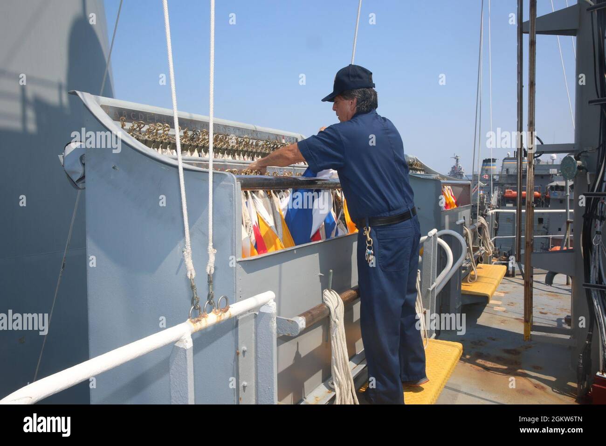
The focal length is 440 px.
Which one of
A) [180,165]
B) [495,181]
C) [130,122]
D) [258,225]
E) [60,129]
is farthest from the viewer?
[495,181]

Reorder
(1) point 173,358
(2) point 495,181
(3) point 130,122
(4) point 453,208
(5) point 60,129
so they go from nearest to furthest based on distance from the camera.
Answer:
(1) point 173,358 < (3) point 130,122 < (5) point 60,129 < (4) point 453,208 < (2) point 495,181

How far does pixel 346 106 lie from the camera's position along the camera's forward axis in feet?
7.98

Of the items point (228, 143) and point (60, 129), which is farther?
point (60, 129)

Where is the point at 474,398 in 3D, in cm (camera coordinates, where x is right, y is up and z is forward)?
(138, -141, 355)

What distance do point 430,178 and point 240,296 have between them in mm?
3709

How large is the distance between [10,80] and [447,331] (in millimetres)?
5105

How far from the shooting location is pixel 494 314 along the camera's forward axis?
19.2 ft

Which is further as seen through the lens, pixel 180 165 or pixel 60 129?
pixel 60 129

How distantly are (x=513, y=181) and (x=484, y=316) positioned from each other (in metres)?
21.6

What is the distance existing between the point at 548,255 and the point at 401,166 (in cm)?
225

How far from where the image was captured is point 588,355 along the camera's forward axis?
349 centimetres

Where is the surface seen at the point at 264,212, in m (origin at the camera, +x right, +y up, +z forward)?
(-0.20, 0.05, 2.28)

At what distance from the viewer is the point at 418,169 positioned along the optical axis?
275 inches

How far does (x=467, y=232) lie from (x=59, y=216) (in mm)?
4942

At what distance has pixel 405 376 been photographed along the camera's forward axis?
8.82 feet

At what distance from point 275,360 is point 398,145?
1.36 meters

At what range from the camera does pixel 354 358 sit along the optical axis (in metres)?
2.84

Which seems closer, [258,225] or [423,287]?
[258,225]

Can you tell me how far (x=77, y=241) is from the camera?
13.8ft

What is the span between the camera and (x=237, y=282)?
1826 mm

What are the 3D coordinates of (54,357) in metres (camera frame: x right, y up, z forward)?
(-2.20, -1.19, 3.91)

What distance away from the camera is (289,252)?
2162 mm
